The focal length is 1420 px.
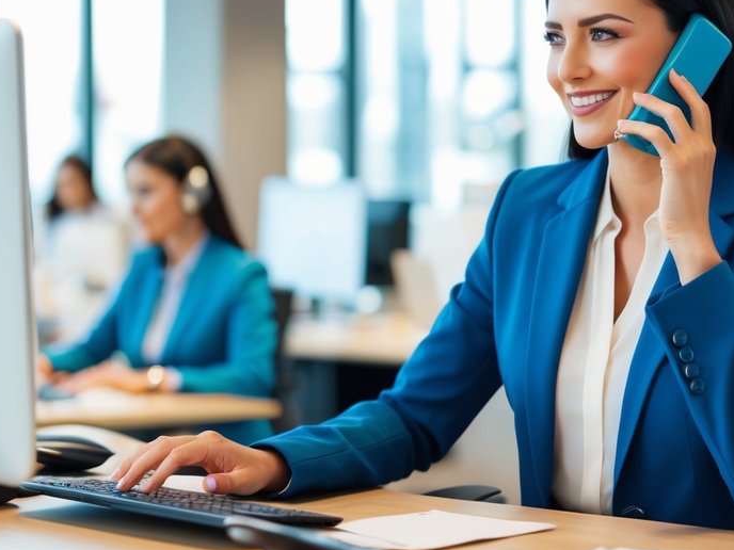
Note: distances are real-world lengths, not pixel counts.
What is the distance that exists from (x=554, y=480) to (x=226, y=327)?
6.95 ft

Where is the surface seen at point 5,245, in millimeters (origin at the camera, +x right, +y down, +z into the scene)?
(-327, -27, 1307)

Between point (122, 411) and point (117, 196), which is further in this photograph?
point (117, 196)

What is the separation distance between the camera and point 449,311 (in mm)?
2031

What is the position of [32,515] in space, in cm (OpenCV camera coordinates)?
(-39, 28, 168)

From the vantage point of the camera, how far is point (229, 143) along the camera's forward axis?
7913mm

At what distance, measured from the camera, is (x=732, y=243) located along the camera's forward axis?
173cm

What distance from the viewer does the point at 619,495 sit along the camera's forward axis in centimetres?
180

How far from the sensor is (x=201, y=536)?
1.54 m

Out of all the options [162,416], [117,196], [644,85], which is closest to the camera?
[644,85]

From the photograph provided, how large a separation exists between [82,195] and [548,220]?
5.83 m

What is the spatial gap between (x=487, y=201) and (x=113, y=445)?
12.0ft

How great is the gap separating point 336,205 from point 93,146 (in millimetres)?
3301

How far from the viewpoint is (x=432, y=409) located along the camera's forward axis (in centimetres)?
199

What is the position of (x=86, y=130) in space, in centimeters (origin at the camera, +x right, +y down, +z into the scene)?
(-163, -84, 832)

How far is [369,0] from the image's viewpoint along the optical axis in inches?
376

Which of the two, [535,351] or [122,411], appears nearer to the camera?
[535,351]

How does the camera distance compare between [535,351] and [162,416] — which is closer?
[535,351]

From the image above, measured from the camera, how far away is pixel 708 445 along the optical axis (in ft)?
5.27

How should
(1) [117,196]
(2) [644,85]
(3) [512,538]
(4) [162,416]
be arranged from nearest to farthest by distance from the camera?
(3) [512,538] < (2) [644,85] < (4) [162,416] < (1) [117,196]

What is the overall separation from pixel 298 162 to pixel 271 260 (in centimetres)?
366

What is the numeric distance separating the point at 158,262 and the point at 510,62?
21.7 feet

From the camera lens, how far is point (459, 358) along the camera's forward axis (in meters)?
2.01
